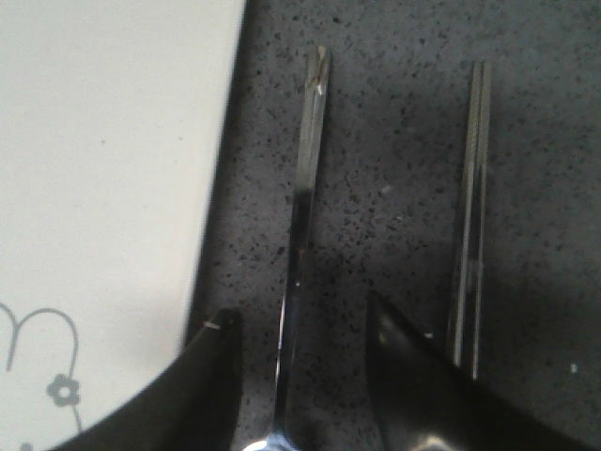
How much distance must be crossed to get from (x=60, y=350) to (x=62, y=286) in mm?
23

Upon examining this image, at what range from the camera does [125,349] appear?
0.17m

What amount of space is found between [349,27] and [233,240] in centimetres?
9.2

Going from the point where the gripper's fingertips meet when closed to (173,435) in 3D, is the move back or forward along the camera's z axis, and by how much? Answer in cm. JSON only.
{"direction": "back", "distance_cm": 5.1}

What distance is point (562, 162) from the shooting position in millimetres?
173

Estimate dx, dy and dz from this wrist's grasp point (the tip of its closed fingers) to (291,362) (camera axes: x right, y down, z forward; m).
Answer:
(-0.005, 0.021, 0.050)

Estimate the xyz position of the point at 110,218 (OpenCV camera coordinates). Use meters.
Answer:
(-0.068, 0.001, 0.170)

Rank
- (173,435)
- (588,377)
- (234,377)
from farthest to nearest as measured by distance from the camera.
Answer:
(588,377)
(234,377)
(173,435)

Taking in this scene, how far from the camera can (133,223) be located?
169mm

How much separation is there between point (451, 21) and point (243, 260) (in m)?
0.12

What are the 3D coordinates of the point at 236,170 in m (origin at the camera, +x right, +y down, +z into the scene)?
(-0.023, -0.016, 0.172)

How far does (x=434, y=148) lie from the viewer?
17.3 cm

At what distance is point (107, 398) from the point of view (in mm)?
165

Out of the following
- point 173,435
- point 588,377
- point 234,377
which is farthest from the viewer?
point 588,377

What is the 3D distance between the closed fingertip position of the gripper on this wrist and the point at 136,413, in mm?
53

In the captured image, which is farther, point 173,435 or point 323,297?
point 323,297

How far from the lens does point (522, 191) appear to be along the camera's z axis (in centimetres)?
17.2

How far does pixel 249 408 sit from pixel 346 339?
0.04m

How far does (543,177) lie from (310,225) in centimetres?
8.8

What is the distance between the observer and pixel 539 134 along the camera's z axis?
174 mm

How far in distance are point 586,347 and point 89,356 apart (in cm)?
17.8

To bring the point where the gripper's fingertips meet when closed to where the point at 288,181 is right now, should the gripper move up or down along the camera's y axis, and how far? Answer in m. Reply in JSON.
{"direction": "up", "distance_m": 0.044}

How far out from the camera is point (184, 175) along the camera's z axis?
0.559 ft

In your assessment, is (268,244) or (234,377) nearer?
(234,377)

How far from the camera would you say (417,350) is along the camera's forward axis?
0.09 meters

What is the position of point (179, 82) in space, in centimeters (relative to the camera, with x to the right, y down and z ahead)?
(-4.4, -4.9, 17.3)
